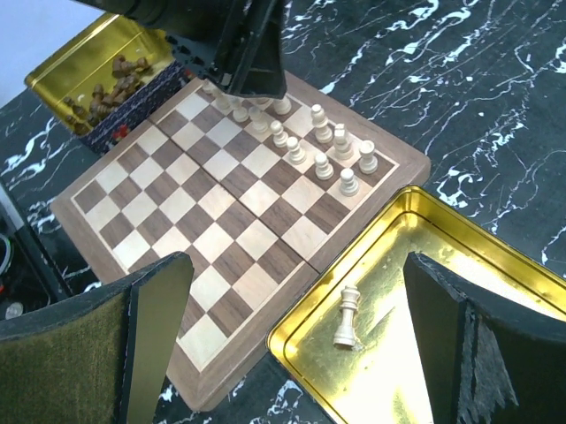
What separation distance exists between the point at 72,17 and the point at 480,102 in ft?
2.018

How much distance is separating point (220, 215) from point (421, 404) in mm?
231

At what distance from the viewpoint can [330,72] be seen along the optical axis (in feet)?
1.459

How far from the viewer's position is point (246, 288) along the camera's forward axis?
326 mm

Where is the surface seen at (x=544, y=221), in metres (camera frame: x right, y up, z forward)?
(0.220, -0.008, 0.303)

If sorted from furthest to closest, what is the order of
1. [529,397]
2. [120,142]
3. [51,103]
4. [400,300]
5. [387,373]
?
[51,103], [120,142], [400,300], [387,373], [529,397]

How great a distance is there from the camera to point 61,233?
1.470 ft

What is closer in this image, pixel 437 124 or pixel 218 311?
pixel 218 311

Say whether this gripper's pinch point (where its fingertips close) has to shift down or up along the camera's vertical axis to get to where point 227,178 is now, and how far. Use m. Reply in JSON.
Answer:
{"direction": "up", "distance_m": 0.052}

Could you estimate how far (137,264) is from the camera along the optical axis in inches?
14.52

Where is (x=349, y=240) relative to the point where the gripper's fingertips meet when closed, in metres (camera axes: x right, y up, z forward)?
(0.051, -0.005, 0.169)

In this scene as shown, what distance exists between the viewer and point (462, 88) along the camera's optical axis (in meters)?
0.385

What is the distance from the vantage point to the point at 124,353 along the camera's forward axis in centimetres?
10.1

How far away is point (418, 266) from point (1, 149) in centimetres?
60.7

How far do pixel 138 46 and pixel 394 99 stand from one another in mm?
374

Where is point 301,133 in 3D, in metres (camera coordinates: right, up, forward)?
(0.019, 0.078, 0.385)

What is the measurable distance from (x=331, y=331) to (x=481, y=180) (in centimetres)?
19.2

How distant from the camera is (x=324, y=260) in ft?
1.041

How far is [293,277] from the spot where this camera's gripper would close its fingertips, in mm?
173

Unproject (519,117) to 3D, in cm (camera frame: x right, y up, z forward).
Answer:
(22.9, 9.2, 35.2)

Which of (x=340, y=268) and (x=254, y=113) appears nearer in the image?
(x=340, y=268)

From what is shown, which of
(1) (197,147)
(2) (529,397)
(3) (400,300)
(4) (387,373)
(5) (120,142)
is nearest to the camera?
(2) (529,397)

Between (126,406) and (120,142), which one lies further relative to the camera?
(120,142)

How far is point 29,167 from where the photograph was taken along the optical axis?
51.5 cm

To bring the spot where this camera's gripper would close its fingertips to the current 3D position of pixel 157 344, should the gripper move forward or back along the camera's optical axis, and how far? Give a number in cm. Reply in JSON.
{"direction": "back", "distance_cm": 2.8}

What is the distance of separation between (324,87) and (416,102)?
106 mm

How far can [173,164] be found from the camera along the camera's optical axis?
41.1cm
